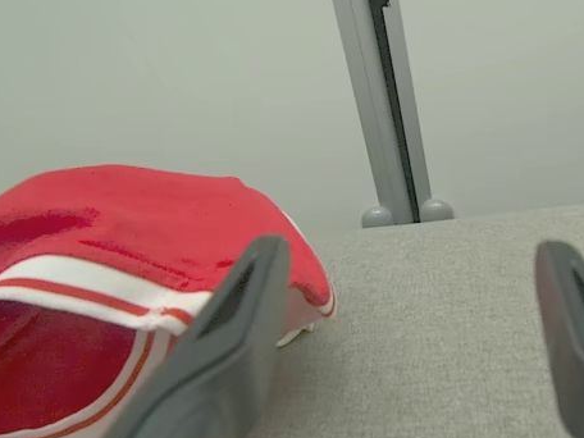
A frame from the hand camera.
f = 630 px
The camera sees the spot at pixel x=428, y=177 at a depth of 71.7 cm.
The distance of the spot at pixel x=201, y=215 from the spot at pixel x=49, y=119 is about 58.5 cm.
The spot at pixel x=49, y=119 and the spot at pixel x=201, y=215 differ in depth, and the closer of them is the spot at pixel x=201, y=215.
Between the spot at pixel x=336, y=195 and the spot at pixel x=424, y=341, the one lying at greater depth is the spot at pixel x=336, y=195.
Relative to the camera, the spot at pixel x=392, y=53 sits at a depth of 66.5 cm.
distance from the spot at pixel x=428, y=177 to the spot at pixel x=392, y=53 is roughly 14.8 cm
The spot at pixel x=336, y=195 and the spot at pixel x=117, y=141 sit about 26.8 cm from each other.
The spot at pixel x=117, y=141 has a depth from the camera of 79.9 cm.
